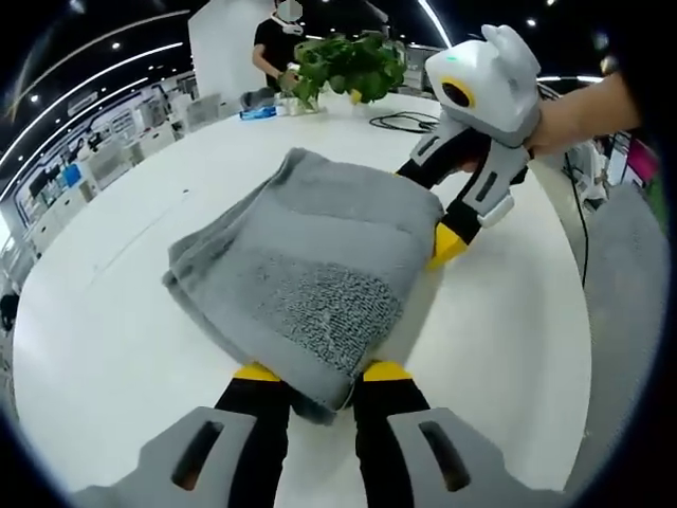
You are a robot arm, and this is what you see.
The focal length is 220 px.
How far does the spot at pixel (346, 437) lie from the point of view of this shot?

0.09 meters

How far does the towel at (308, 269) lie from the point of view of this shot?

0.13 meters

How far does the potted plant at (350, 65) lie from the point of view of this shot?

0.43 meters

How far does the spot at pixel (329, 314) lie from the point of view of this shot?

0.10 meters

